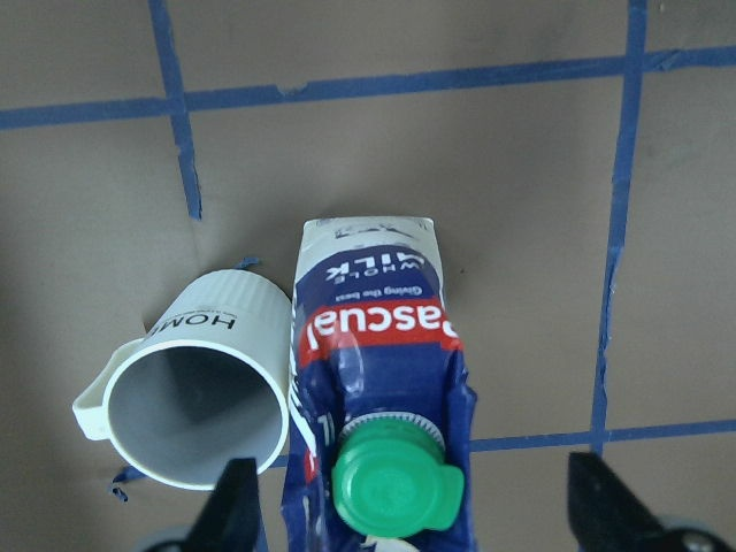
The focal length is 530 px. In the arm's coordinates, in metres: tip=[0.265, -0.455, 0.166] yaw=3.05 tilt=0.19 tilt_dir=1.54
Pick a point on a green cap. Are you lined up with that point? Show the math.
Green cap: pixel (395, 488)
Where the gripper would land: (409, 468)
Error right in the image ≈ -0.006 m
Error up in the image ≈ 0.010 m (measured in the arm's xy plane; from this camera angle, the point appears below the landing spot)
Image right, in the arm's axes = (cos(yaw), sin(yaw)) = (cos(3.05), sin(3.05)) = (-0.996, 0.091)
Image up, in the arm's axes = (-sin(yaw), cos(yaw)) = (-0.091, -0.996)
Move = error right * image right + error up * image up = -0.006 * (-0.996, 0.091) + 0.010 * (-0.091, -0.996) = (0.005, -0.011) m
New position = tip + move = (0.265, -0.455) + (0.005, -0.011) = (0.270, -0.466) m
Length of the move = sqrt(0.005^2 + (-0.011)^2) = 0.012 m
Lined up (within 0.02 m)? 0.012 < 0.02, so yes
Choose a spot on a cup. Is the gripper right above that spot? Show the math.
Cup: pixel (188, 399)
Where the gripper would land: (409, 468)
Error right in the image ≈ -0.115 m
Error up in the image ≈ -0.051 m (measured in the arm's xy plane; from this camera angle, the point appears above the landing spot)
Image right, in the arm's axes = (cos(yaw), sin(yaw)) = (cos(3.05), sin(3.05)) = (-0.996, 0.091)
Image up, in the arm's axes = (-sin(yaw), cos(yaw)) = (-0.091, -0.996)
Move = error right * image right + error up * image up = -0.115 * (-0.996, 0.091) + (-0.051) * (-0.091, -0.996) = (0.119, 0.040) m
New position = tip + move = (0.265, -0.455) + (0.119, 0.040) = (0.384, -0.415) m
Length of the move = sqrt(0.119^2 + 0.040^2) = 0.126 m
Lined up (within 0.02 m)? 0.126 >= 0.02, so no
